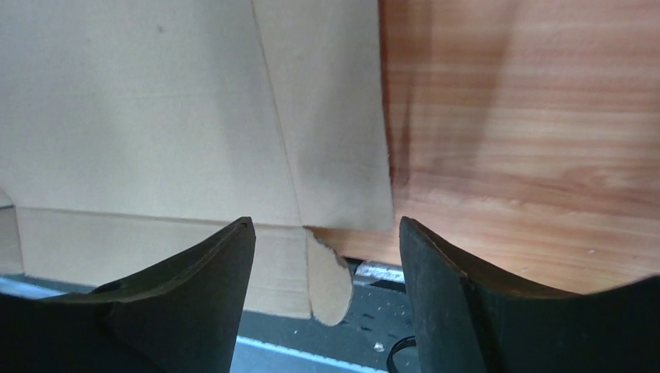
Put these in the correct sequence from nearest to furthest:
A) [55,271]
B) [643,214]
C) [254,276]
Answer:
[643,214] < [254,276] < [55,271]

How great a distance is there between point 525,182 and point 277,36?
0.128m

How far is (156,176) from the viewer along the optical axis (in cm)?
21.0

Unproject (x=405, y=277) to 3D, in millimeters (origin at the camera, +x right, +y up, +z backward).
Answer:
(36, -42, -151)

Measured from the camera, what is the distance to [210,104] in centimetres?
16.9

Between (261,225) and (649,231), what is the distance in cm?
19.7

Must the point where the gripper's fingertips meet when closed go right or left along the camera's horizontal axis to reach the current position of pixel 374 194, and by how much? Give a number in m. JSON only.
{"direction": "right", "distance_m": 0.031}

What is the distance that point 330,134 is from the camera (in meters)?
0.162

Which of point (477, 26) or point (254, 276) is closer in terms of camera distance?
point (477, 26)

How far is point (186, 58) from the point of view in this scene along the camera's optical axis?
15.8 centimetres

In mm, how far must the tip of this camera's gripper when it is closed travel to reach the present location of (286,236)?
66

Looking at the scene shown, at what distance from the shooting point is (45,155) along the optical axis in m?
0.227

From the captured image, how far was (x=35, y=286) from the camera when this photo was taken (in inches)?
13.16

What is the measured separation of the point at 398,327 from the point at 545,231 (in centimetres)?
11.6

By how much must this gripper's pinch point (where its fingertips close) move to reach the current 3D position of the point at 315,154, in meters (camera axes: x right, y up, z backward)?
(0.000, 0.033, -0.021)

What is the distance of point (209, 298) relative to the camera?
0.335 ft

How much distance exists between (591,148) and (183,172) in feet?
0.677

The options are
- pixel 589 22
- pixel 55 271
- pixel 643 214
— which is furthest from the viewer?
pixel 55 271

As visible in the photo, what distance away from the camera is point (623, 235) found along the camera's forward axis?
0.502ft

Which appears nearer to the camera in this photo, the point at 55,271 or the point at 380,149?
the point at 380,149

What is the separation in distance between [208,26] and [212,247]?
100mm

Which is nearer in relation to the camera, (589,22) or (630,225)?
(589,22)

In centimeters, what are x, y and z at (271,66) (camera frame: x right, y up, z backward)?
(-2.5, 5.3, -15.0)

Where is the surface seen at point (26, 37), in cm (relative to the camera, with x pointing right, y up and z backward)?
(-15.9, 7.8, -17.5)

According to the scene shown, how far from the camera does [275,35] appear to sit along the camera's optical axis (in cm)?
14.1

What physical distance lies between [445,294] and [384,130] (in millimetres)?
80

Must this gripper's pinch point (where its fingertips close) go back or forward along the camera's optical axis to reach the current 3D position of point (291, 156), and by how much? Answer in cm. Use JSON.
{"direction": "forward", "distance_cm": 2.6}
